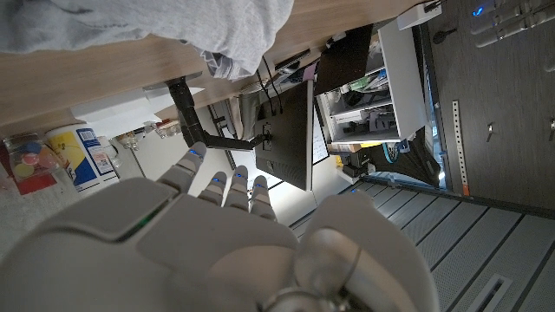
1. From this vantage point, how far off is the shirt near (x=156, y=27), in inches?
6.1
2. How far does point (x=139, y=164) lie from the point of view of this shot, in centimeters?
191.0
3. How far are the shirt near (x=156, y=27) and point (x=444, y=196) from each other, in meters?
2.698
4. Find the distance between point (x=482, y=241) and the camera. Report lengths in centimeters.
148.4
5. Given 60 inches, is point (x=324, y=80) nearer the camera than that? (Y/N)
Y.
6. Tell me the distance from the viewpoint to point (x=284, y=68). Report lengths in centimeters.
87.7
